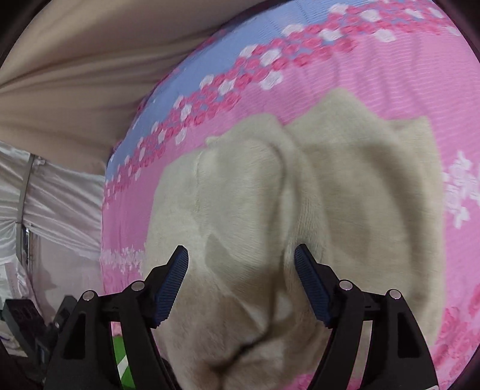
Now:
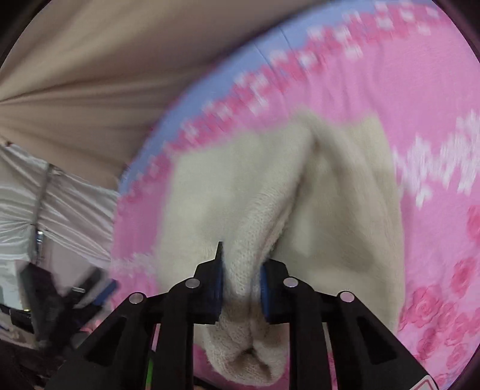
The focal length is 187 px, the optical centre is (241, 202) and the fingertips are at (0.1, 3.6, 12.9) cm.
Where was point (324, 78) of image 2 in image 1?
[355, 59]
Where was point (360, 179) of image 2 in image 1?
[413, 186]
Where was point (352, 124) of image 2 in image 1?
[397, 120]
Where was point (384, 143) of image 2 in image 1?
[434, 150]
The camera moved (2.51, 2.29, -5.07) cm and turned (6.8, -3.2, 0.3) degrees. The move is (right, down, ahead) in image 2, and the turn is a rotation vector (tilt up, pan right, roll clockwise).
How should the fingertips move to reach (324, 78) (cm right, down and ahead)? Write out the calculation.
Same point in image 1: (355, 59)
Lens distortion: too large to triangulate
Depth by eye ≈ 20.2 cm
Right of the camera ≈ 11.8 cm
Down from the camera ≈ -17.6 cm
From the fingertips = (right, down, depth) - fingertips = (11.8, -17.6, 20.2) - (0.1, 3.6, 12.9) = (11.7, -21.2, 7.3) cm
Would closing now pinch that exact spot? no
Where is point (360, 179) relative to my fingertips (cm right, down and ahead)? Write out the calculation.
Same point in image 1: (413, 186)
Lens distortion: too large to triangulate
Depth by eye ≈ 12.7 cm
Right of the camera ≈ 9.6 cm
Down from the camera ≈ -1.8 cm
From the fingertips = (right, down, depth) - fingertips = (9.6, -1.8, 12.7) - (0.1, 3.6, 12.9) = (9.5, -5.4, -0.2) cm
Would closing now pinch that exact spot? no
